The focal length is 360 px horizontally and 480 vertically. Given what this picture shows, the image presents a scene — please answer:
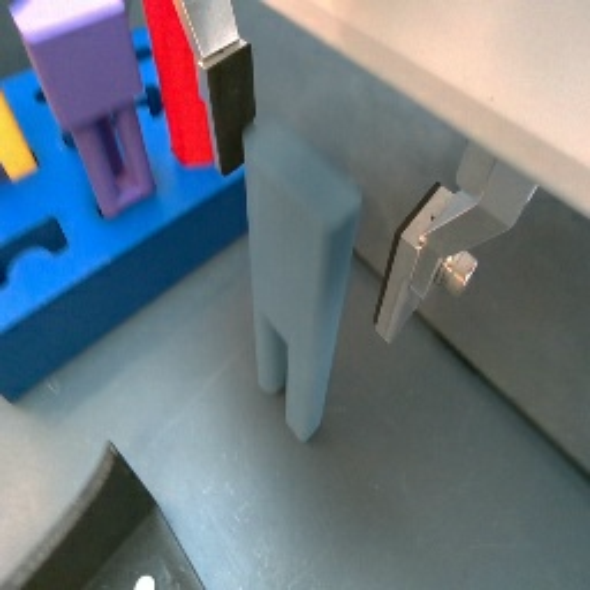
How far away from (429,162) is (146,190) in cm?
21.8

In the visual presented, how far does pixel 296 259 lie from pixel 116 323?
19.2 cm

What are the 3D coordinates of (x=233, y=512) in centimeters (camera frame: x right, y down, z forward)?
(-3.3, 10.1, 22.1)

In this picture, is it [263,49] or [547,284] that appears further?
[263,49]

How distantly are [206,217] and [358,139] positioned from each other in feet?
0.454

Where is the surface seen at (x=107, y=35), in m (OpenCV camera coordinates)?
(-0.102, -0.109, 0.200)

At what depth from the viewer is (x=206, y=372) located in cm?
26.4

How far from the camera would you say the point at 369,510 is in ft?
0.731

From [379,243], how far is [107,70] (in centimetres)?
21.4

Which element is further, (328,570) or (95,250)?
(95,250)

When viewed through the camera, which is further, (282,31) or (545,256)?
(282,31)

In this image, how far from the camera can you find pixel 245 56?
13.3cm

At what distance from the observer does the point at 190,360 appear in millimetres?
268

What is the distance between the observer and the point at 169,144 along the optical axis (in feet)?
1.002

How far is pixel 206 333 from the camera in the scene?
27.9 cm

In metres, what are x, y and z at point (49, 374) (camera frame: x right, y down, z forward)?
(-0.173, 0.043, 0.258)

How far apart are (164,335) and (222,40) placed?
0.189 m

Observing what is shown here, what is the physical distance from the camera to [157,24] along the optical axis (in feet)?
0.747

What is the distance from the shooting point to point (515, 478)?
0.234 meters

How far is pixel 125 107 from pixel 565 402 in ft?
1.054

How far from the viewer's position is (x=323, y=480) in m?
0.231

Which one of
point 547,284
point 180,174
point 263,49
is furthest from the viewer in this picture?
point 263,49

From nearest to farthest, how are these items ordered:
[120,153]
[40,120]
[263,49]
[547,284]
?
1. [547,284]
2. [120,153]
3. [40,120]
4. [263,49]
